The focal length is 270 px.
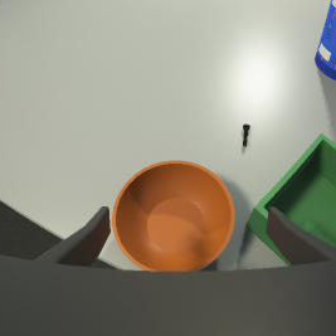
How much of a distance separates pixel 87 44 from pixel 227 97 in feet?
0.791

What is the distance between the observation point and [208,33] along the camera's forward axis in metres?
0.360

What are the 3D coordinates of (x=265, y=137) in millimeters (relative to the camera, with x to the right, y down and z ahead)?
(99, -30, 262)

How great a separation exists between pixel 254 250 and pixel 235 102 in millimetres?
161

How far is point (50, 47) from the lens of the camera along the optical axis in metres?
0.400

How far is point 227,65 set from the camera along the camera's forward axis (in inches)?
12.61

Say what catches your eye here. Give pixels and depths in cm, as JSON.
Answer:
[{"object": "tray", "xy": [335, 203], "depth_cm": 21.6}, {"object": "bowl", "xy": [173, 216], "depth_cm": 23.0}, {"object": "bolt", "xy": [246, 134], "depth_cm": 26.1}]

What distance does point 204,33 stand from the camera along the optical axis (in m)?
0.361

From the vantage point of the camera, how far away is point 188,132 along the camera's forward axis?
0.276 meters

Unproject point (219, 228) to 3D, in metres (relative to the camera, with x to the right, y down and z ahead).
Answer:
(0.040, 0.048, 0.209)

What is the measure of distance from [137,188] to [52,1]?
546 mm

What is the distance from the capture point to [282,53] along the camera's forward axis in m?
0.324

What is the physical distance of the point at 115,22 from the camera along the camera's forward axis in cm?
40.9

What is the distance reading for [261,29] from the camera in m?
0.355
